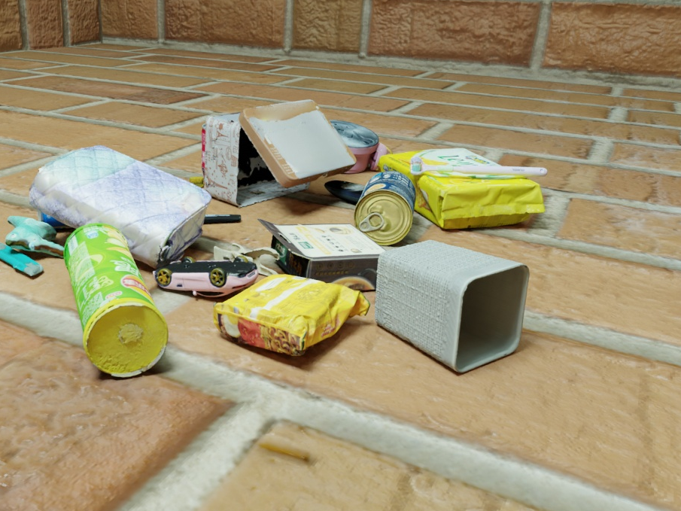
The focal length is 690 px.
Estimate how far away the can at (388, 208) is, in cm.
93.6
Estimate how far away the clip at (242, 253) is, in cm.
80.5
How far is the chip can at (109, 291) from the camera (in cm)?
67.1
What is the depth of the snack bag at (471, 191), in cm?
104.8
